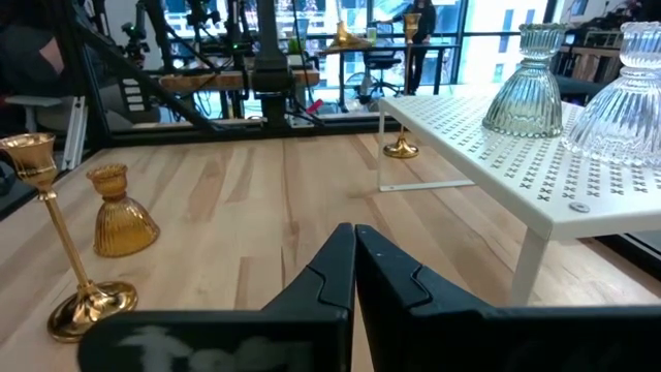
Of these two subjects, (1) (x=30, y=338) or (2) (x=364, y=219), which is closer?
(1) (x=30, y=338)

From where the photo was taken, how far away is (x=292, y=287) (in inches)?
2.61

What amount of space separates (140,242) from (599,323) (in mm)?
424

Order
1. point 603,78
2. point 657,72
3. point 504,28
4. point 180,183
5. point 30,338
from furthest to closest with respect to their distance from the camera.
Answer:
point 504,28
point 603,78
point 180,183
point 30,338
point 657,72

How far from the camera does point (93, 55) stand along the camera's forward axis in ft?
2.104

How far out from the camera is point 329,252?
0.083 metres

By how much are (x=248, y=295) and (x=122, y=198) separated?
0.188 meters

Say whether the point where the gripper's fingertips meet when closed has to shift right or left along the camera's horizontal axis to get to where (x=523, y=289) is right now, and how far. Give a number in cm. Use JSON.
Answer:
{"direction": "right", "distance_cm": 10.3}

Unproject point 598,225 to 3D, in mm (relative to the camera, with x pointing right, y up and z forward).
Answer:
(141, -22, 173)

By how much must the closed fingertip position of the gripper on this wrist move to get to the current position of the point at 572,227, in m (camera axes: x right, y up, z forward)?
(0.115, -0.004, 0.062)

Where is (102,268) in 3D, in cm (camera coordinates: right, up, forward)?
(-24.0, -8.9, 35.2)

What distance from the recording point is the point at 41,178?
23.4 cm

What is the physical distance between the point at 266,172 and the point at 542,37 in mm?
426

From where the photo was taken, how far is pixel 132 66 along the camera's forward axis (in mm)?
642

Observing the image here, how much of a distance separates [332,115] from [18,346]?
70.3 cm

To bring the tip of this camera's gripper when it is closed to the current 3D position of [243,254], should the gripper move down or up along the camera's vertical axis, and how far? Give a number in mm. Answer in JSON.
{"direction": "down", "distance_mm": 59}

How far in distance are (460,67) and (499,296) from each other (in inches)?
199.82

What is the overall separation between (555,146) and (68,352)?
1.383 feet

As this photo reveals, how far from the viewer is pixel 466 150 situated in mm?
264

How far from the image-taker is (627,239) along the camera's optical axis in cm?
35.9

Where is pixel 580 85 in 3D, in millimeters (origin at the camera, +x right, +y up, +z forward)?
(2421, 953, 3188)

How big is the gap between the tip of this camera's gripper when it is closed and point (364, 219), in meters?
0.326

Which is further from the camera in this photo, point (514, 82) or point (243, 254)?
point (243, 254)

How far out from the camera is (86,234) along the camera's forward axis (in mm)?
410

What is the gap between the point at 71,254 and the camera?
269 mm

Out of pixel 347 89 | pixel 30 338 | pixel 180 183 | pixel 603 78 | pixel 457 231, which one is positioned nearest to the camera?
pixel 30 338

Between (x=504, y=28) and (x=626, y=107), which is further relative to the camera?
(x=504, y=28)
